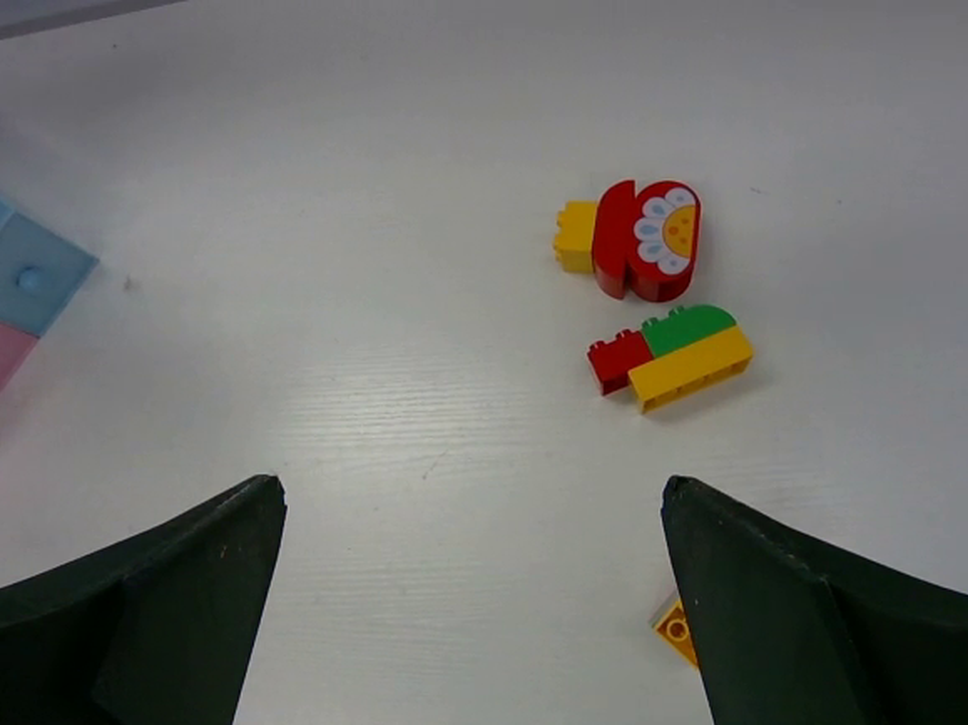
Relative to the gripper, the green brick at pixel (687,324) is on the right.
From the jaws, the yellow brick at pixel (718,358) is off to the right as seen in the photo.
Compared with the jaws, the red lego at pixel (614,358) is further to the right in the image.
